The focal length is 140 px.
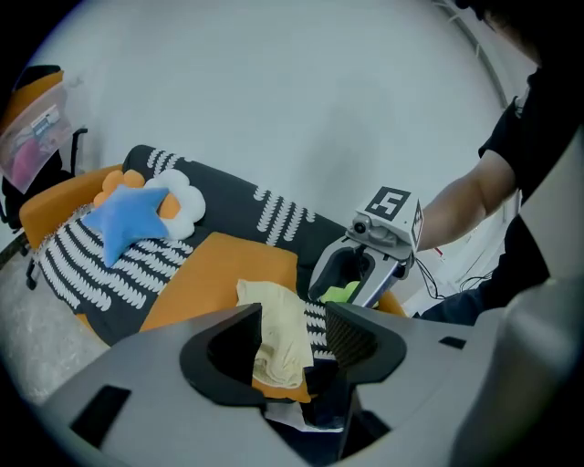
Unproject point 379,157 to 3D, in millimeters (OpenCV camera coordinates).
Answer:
(444, -398, 584)

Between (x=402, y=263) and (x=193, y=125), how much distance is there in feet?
2.881

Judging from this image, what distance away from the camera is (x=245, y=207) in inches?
23.28

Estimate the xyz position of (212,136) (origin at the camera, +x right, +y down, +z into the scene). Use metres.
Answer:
(-0.372, -0.457, 0.505)

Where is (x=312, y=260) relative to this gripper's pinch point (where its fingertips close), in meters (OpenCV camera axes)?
(0.098, 0.083, 0.605)

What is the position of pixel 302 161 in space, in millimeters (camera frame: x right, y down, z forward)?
(47, -338, 594)

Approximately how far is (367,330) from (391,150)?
85.5 cm

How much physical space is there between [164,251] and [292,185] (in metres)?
0.602

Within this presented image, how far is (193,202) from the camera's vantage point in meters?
0.500

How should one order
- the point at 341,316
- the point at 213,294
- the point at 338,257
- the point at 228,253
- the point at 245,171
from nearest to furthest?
1. the point at 341,316
2. the point at 338,257
3. the point at 213,294
4. the point at 228,253
5. the point at 245,171

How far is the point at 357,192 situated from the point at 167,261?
88.3cm

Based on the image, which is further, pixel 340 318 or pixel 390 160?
pixel 390 160

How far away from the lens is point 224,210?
0.581 metres

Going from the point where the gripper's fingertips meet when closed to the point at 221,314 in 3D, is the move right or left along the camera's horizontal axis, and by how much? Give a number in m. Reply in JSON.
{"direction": "left", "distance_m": 0.050}

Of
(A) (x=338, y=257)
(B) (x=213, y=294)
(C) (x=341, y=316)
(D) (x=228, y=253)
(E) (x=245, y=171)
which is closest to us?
(C) (x=341, y=316)

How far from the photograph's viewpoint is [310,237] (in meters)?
0.671

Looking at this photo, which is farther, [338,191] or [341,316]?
[338,191]

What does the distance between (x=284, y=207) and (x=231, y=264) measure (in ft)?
1.161

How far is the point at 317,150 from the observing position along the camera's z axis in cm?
57.0

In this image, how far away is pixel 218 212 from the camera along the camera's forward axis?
1.899ft

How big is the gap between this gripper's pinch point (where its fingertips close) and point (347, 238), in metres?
0.126

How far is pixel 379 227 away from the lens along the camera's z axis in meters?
0.164

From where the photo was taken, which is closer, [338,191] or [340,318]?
[340,318]

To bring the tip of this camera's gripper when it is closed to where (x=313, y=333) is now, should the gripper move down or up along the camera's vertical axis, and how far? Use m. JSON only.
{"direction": "down", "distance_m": 0.313}

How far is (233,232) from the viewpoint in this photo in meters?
0.608

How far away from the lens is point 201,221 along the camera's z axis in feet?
1.875
